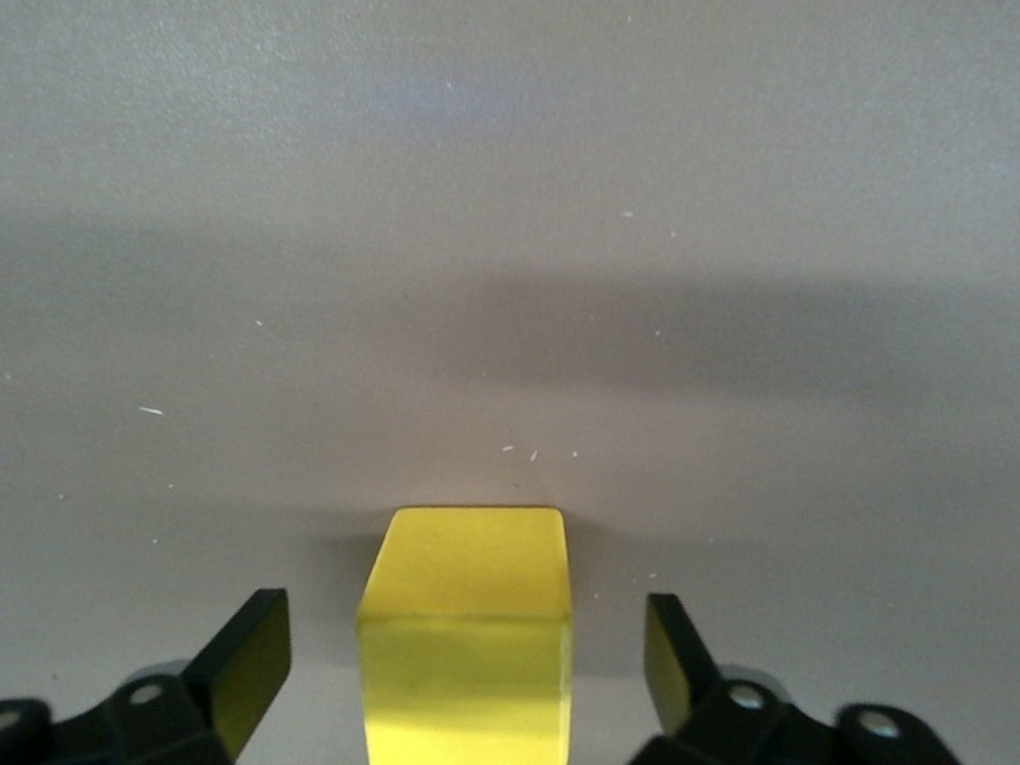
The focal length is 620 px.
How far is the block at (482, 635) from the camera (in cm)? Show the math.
Physical size ≈ 4.7 cm
Edge pixels: (359, 635), (571, 635)
Size in pixels = 571 − 359 = 212 px
Depth = focal length × physical size ÷ size in pixels = 620 × 4.7 ÷ 212 = 13.7 cm
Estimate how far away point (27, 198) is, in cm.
15.6
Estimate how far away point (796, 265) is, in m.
0.160
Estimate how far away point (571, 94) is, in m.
0.148
